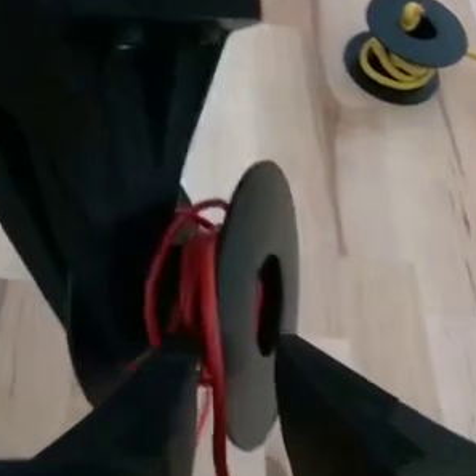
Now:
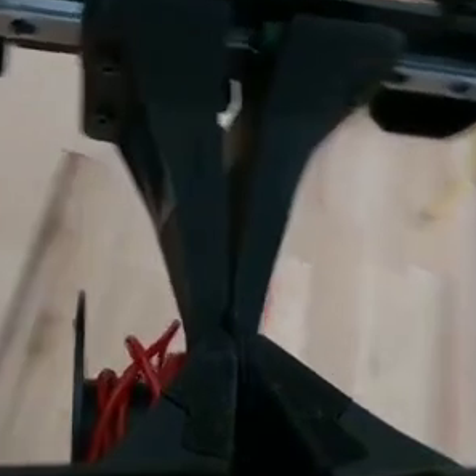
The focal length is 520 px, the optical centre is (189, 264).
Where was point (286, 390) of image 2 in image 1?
on the gripper
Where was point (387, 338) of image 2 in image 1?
out of view
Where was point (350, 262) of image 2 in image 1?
[405, 318]
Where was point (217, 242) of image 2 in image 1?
moved
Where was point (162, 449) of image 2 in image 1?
on the gripper
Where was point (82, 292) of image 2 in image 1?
hidden
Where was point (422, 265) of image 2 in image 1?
out of view
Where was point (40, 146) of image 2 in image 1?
out of view
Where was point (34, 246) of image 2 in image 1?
out of view
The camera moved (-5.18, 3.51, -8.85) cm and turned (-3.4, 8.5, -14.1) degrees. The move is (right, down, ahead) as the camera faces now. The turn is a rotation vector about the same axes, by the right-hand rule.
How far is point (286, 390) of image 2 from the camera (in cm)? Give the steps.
Same point in image 1: it moves with the camera, so can't triangulate
Depth by eye ≈ 7.8 cm
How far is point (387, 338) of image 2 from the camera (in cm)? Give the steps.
Same point in image 1: out of view, so can't triangulate
Depth by eye ≈ 36.1 cm
